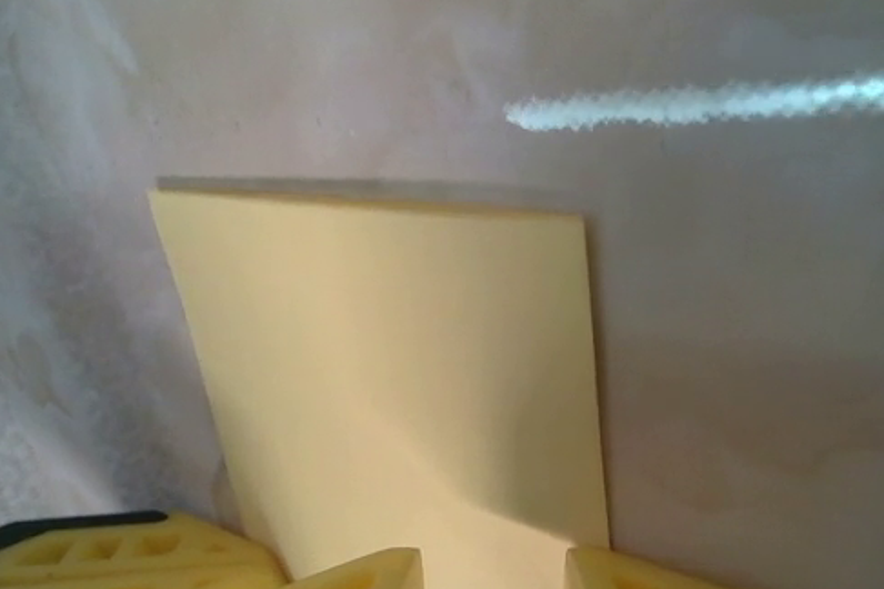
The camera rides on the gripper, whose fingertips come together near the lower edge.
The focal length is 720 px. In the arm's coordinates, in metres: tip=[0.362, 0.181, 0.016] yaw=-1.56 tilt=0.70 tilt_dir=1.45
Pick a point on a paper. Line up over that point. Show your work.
Paper: pixel (401, 360)
Spot straight below the gripper: (528, 553)
Error right in the picture ≈ -0.022 m
Error up in the picture ≈ 0.023 m
Picture right, in the arm's axes = (cos(yaw), sin(yaw)) = (cos(-1.56), sin(-1.56)) = (0.011, -1.000)
Picture up, in the arm's axes = (-sin(yaw), cos(yaw)) = (1.000, 0.011)
Move = error right × picture right + error up × picture up = -0.022 × (0.011, -1.000) + 0.023 × (1.000, 0.011) = (0.023, 0.022) m
Target = tip + move = (0.362, 0.181) + (0.023, 0.022) = (0.385, 0.203) m
Length of the move = √(0.023² + 0.022²) = 0.032 m
Lined up before moving (within 0.02 m)? 0.032 ≥ 0.02, so no
